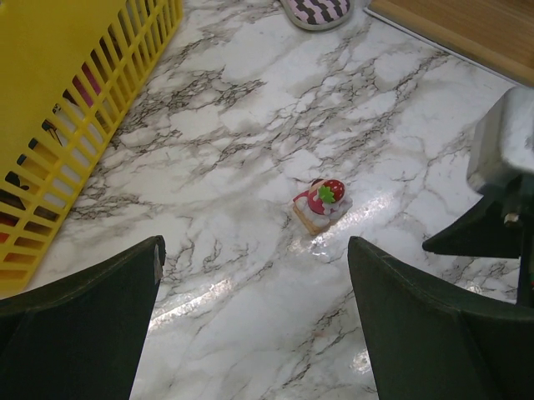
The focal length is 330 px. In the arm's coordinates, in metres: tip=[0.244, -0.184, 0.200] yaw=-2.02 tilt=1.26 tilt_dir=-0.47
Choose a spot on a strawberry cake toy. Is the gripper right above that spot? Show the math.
Strawberry cake toy: pixel (319, 206)
Where the gripper would land: (254, 293)
Error right in the picture ≈ 0.060 m
Error up in the picture ≈ 0.073 m
Picture right, in the arm's axes = (cos(yaw), sin(yaw)) = (cos(-2.02), sin(-2.02)) = (-0.434, -0.901)
Picture up, in the arm's axes = (-sin(yaw), cos(yaw)) = (0.901, -0.434)
Move = error right × picture right + error up × picture up = 0.060 × (-0.434, -0.901) + 0.073 × (0.901, -0.434) = (0.040, -0.086) m
Target = tip + move = (0.244, -0.184) + (0.040, -0.086) = (0.284, -0.270) m
Length of the move = √(0.040² + (-0.086)²) = 0.095 m
Lined up (within 0.02 m)? 0.095 ≥ 0.02, so no
